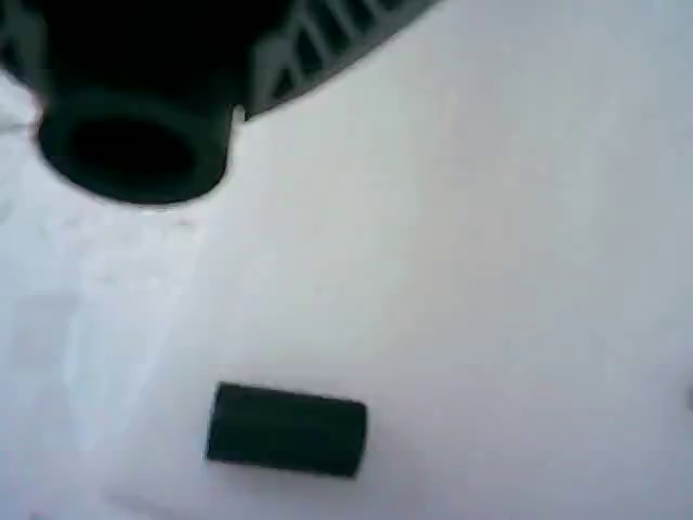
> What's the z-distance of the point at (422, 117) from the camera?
Maybe 26.6 centimeters.
